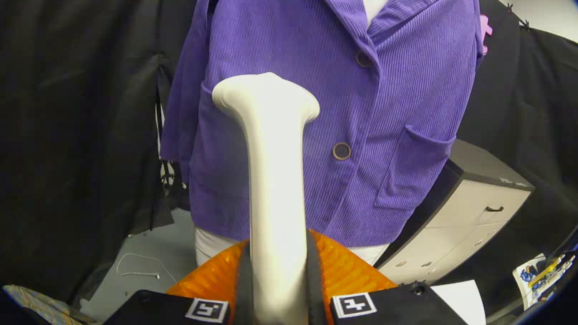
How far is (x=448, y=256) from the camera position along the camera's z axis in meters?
0.592

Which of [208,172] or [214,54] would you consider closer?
[214,54]

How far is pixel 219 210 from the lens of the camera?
0.329 metres

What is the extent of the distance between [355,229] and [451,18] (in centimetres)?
40.0

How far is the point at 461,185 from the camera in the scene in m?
0.369

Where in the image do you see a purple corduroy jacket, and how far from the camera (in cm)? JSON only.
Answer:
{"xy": [332, 86], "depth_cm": 26.3}

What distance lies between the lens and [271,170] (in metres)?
0.136

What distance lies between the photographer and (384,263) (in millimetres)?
498

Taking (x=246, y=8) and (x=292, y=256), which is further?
(x=246, y=8)

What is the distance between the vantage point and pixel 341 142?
0.290 m

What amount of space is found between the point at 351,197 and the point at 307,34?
0.815ft

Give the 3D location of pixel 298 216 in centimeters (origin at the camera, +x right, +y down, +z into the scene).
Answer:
(0.5, 3.5, 12.9)

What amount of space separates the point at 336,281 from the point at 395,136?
10.13 inches

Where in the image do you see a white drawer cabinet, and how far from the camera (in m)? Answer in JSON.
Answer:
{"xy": [461, 222], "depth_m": 0.457}

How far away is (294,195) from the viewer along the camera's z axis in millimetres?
134

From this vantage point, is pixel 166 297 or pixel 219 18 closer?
pixel 166 297

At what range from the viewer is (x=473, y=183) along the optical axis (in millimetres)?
374

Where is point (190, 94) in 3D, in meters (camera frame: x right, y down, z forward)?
(-0.136, -0.107, 0.292)

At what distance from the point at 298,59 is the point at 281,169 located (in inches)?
7.18
